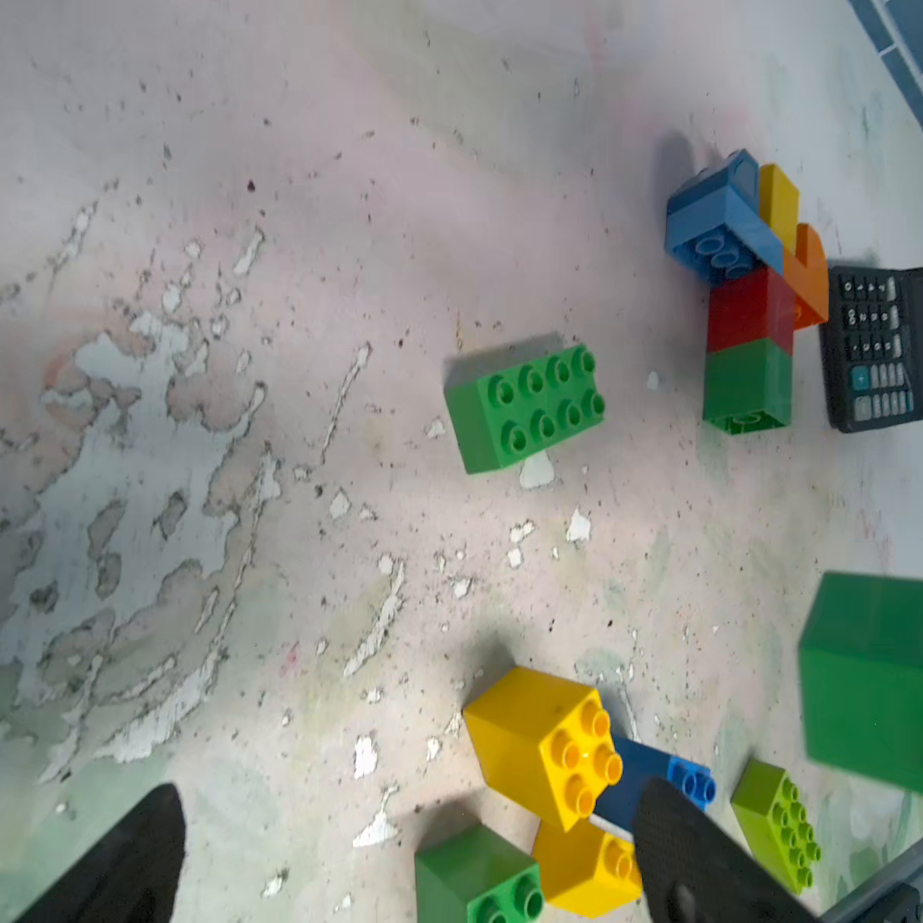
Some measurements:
Along the gripper's axis, how far is the green brick at (537, 401) ahead of the jaws (centimeters)? Leave out the unit.

12.6

how much to nudge the hand left or right for the green brick at (537, 401)
I need it in centimeters.

right 4.8

